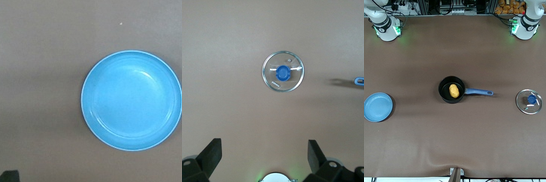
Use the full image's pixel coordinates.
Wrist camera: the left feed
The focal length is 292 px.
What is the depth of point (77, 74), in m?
0.595
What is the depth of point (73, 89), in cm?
59.8
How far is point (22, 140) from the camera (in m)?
0.614
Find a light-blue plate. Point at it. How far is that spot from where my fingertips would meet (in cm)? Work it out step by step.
Where the fingertips would meet: at (105, 174), depth ≈ 16.4 cm
Light-blue plate: at (132, 100), depth ≈ 58.3 cm
Ahead = object depth - fingertip depth = 58.3 - 16.4 = 41.9 cm
Right of the fingertips ≈ 2.6 cm
Down from the fingertips ≈ 0.5 cm
Straight-line distance = √(ahead² + right² + down²) = √(41.9² + 2.6² + 0.5²) = 42.0 cm
